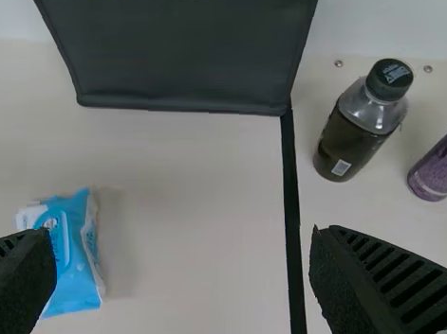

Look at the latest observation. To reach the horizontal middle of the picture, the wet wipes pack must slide right.
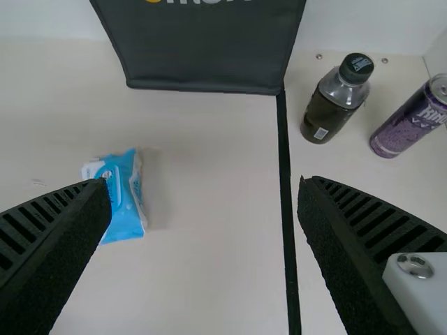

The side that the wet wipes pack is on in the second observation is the left.
